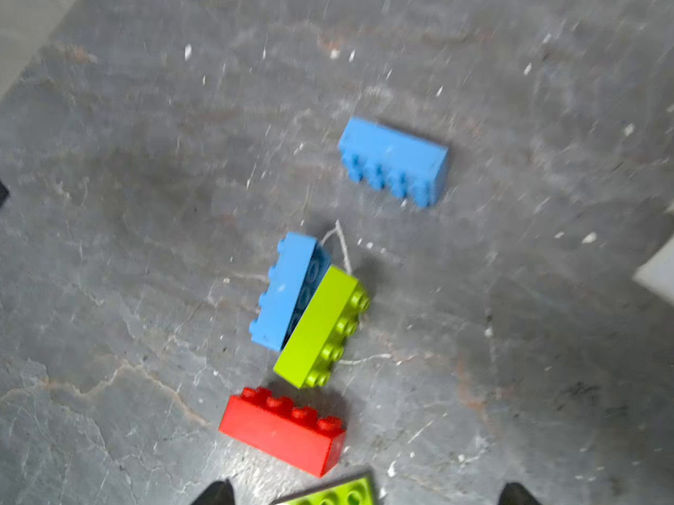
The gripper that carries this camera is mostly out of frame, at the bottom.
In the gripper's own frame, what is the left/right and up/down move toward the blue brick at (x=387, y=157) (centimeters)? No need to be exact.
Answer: right 1cm, up 6cm
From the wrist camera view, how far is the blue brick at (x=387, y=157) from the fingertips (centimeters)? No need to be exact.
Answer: 17cm
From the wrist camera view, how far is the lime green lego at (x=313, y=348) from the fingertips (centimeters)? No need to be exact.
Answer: 11cm
